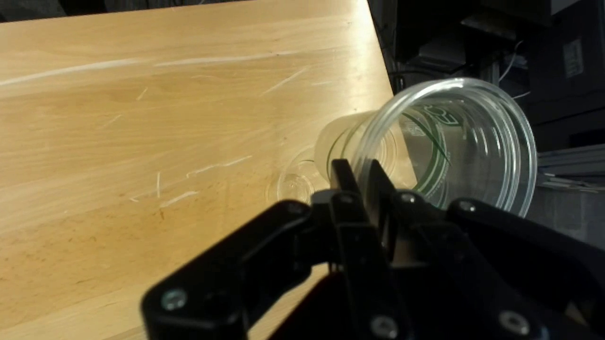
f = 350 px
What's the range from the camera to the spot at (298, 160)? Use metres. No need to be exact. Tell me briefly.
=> Maybe 0.44 m.
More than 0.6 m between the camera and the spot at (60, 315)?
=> No.
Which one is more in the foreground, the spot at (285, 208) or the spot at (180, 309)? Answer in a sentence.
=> It looks like the spot at (180, 309) is nearer.
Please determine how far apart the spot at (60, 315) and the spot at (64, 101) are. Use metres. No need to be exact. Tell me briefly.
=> 0.21 m
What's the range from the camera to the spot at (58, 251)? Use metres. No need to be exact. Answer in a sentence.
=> It's about 0.34 m away.
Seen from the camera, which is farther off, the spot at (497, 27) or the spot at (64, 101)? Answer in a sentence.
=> I think the spot at (497, 27).
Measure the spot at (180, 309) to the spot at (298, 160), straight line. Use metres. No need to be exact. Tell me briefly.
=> 0.36 m or so.
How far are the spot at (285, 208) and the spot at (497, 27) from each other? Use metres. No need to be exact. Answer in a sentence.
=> I get 1.52 m.
